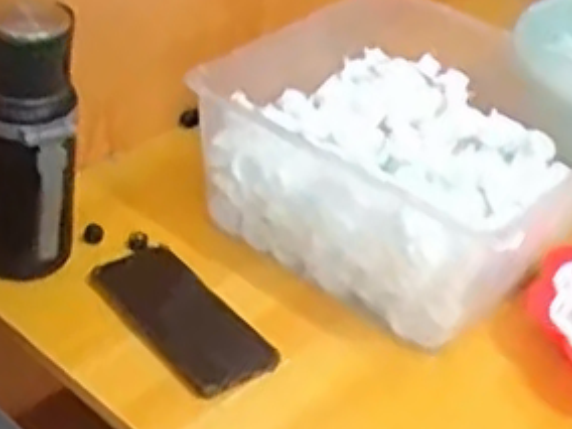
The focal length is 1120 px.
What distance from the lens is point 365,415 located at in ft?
2.776

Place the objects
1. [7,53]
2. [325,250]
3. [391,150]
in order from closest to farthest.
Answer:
1. [7,53]
2. [325,250]
3. [391,150]

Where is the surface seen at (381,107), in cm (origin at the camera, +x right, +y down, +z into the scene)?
(8.8, -10.0, 109.0)

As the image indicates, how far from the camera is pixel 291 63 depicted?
106.5 centimetres

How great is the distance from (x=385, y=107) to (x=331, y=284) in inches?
8.53

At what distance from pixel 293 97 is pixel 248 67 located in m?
0.054

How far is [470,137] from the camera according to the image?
1072 mm

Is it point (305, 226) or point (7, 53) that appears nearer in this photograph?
point (7, 53)

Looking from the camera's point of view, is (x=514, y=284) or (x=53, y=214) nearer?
(x=53, y=214)

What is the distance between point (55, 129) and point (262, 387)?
25.0 cm

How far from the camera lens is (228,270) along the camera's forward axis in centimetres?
97.3

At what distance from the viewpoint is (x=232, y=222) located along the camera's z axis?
3.307ft

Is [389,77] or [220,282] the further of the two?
[389,77]

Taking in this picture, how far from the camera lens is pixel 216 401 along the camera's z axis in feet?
2.735

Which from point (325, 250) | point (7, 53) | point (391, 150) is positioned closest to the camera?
point (7, 53)

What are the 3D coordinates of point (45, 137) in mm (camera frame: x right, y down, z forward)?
(-178, -57, 821)

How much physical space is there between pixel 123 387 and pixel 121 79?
33.8 cm

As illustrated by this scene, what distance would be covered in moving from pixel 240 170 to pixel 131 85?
166 millimetres

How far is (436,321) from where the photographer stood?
0.900m

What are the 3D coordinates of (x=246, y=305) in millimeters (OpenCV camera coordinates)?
(-32, 75, 930)

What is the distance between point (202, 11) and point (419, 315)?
0.377 m

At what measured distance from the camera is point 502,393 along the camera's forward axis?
892 millimetres

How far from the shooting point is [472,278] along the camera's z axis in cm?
86.0
